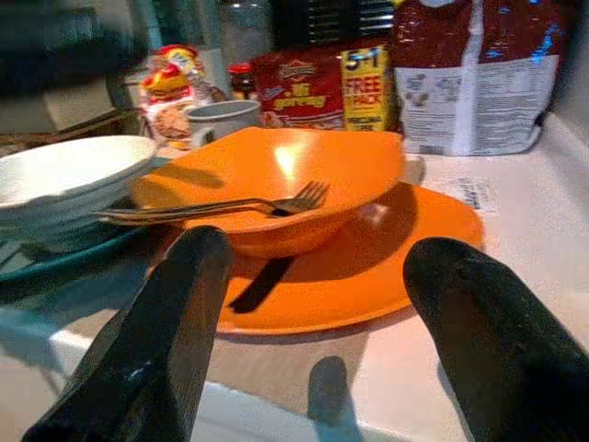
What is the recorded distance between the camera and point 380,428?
0.517 ft

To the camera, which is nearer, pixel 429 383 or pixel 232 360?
pixel 429 383

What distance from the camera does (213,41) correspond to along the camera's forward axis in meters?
0.67

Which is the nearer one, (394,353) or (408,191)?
(394,353)

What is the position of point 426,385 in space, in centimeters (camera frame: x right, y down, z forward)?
(6.1, 7.6, 17.2)

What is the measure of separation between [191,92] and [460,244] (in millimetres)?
537

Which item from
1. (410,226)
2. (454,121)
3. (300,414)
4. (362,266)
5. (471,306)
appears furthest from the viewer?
(454,121)

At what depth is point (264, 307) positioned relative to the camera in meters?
0.22

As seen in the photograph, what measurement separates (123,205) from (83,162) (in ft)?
0.41

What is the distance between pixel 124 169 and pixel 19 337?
0.13 meters

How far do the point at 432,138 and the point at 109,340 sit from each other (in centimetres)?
41.8

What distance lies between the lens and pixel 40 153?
369 millimetres

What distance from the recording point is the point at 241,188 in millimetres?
331

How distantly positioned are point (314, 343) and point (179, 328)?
14.8cm

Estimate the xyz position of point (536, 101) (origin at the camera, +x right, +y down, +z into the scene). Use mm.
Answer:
(240, -116, 371)

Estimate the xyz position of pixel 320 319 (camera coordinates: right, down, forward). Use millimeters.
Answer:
(14, 54, 200)

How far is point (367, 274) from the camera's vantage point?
0.24 metres

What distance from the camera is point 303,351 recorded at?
0.640 ft

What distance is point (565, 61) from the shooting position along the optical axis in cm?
37.1

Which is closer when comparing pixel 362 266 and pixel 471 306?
pixel 471 306

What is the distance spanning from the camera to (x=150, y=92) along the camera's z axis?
0.55m

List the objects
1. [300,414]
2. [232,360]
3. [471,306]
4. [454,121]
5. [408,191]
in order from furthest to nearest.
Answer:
[454,121], [408,191], [232,360], [300,414], [471,306]

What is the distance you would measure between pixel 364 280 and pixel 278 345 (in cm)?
6.8
